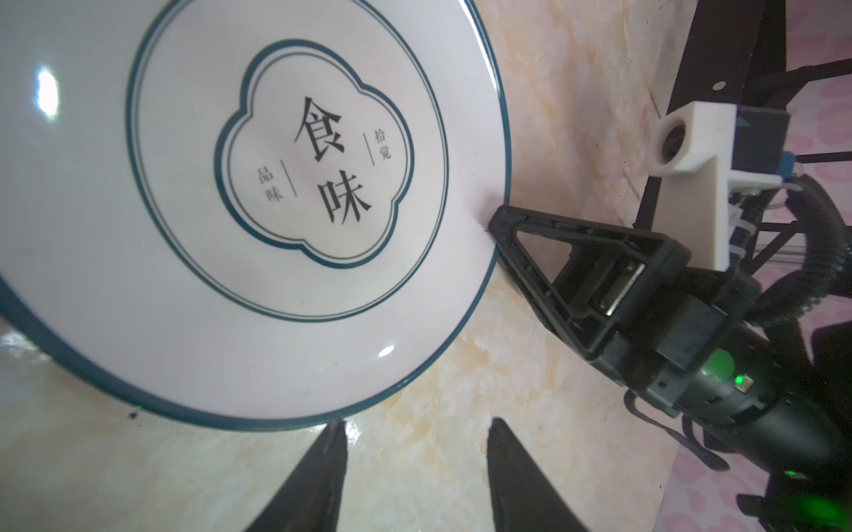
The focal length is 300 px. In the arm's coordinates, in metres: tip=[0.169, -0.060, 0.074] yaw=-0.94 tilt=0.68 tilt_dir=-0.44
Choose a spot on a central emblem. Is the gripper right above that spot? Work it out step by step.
Central emblem: at (297, 169)
Spot straight below the gripper: (343, 368)
Error right in the image ≈ -0.013 m
Error up in the image ≈ 0.084 m
Image right, in the arm's axes = (cos(yaw), sin(yaw)) = (cos(-0.94), sin(-0.94)) = (0.590, -0.808)
Image up, in the arm's axes = (-sin(yaw), cos(yaw)) = (0.808, 0.590)
Move = error right × image right + error up × image up = -0.013 × (0.590, -0.808) + 0.084 × (0.808, 0.590) = (0.060, 0.060) m
Target = tip + move = (0.169, -0.060) + (0.060, 0.060) = (0.229, 0.000) m
Distance to move = √(0.060² + 0.060²) = 0.085 m
Lined up (within 0.02 m)? 0.085 ≥ 0.02, so no
